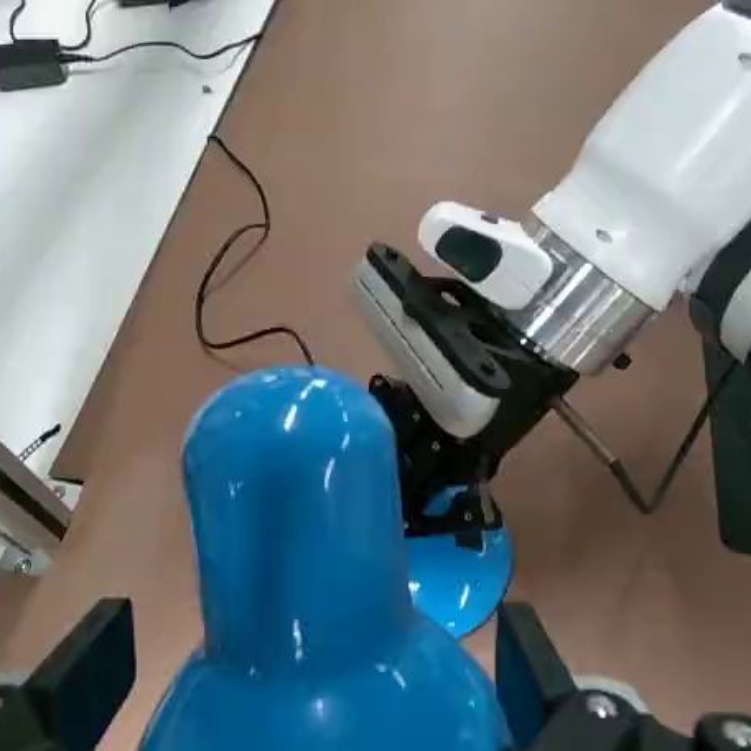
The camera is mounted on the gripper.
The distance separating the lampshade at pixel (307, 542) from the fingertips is 3.1 centimetres.
